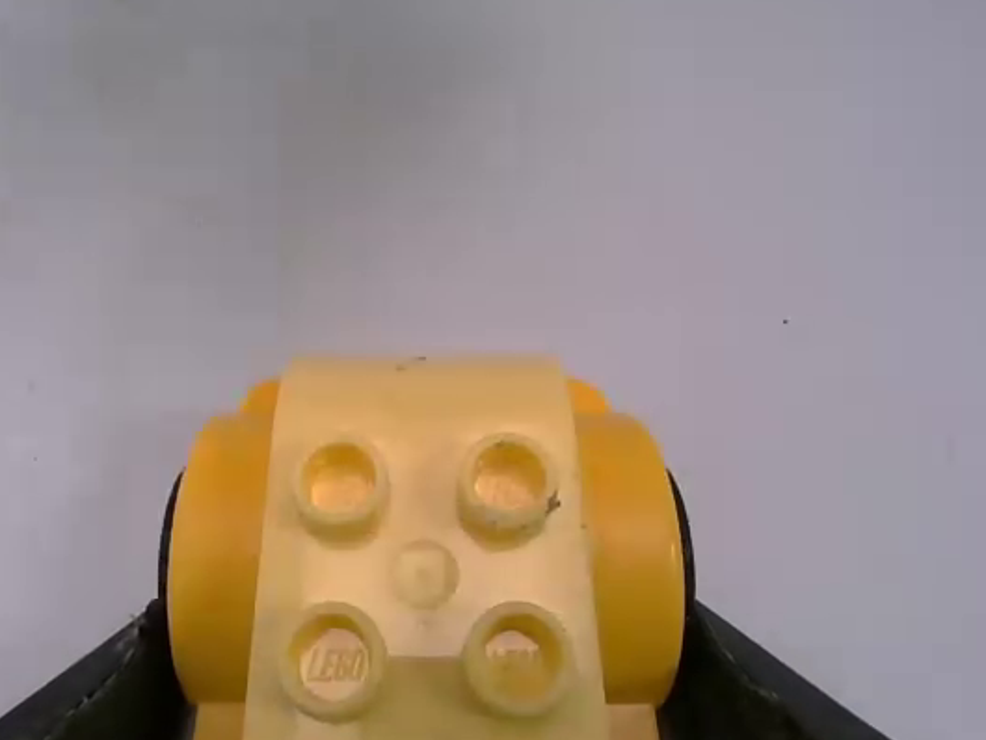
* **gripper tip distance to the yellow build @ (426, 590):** 1.2 in
